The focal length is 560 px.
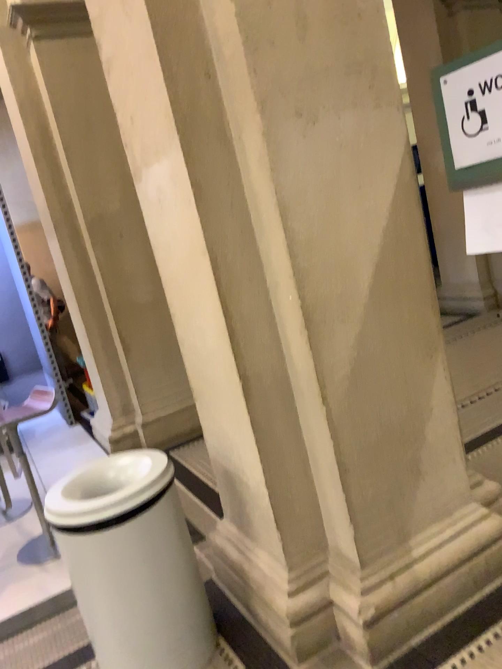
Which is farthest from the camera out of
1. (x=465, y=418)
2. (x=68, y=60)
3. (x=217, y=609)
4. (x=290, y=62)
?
(x=68, y=60)

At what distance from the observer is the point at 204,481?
3.39 m

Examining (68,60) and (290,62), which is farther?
(68,60)

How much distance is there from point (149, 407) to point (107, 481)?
7.19ft

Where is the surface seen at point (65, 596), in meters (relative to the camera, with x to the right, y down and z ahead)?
(-0.87, 1.22, 2.59)

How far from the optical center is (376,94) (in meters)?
1.80

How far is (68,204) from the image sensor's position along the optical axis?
4039 mm

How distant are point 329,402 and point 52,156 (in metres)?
3.14

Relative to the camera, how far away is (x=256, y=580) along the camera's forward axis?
6.87 feet

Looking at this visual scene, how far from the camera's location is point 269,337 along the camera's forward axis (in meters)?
1.87

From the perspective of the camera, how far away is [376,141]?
5.96 ft

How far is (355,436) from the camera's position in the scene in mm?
1842

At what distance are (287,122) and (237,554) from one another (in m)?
1.61

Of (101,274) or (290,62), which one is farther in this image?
(101,274)

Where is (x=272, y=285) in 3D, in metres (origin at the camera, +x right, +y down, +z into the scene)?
(0.07, -0.16, 1.82)

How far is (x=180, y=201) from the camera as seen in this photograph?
1.79 m

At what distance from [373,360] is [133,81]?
123 centimetres

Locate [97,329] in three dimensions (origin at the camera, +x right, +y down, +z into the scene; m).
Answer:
(-1.18, -0.02, 4.25)

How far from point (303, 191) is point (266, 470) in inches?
36.5

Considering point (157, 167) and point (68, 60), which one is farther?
point (68, 60)

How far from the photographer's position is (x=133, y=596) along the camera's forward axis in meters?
1.84

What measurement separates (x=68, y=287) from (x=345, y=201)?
296cm

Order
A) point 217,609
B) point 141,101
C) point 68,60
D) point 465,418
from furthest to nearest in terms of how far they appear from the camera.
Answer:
point 68,60
point 465,418
point 217,609
point 141,101
